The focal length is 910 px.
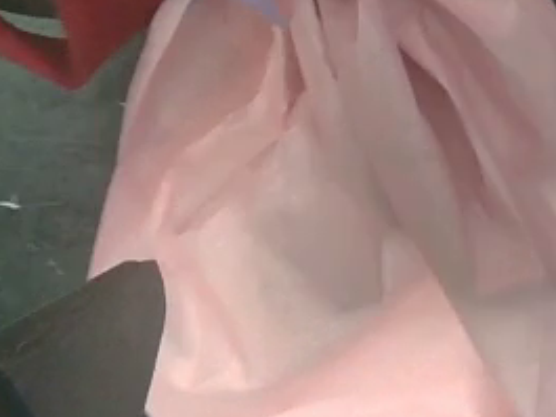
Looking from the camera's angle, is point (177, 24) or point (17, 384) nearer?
point (17, 384)

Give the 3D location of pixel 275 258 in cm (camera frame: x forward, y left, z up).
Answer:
(16.3, 0.0, -0.9)

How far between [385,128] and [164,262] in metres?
0.050

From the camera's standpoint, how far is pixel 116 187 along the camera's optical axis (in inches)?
6.83

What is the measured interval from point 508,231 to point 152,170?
2.56 inches

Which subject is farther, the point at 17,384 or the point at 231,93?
the point at 231,93

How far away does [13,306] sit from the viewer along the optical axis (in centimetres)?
24.5

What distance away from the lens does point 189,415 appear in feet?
0.577

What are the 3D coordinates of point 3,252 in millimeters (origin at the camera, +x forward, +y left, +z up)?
(235, 66, -10)

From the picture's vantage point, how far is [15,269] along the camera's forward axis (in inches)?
9.37

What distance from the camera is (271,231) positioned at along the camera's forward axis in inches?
6.38

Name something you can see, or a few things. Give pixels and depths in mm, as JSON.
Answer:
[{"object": "bouquet", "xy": [385, 128], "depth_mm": 149}]

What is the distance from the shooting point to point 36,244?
9.21 inches

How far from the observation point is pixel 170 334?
0.173 m

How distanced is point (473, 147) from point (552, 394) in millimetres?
49

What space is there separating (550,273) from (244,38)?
6.8 centimetres

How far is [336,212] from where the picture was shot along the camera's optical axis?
157 mm
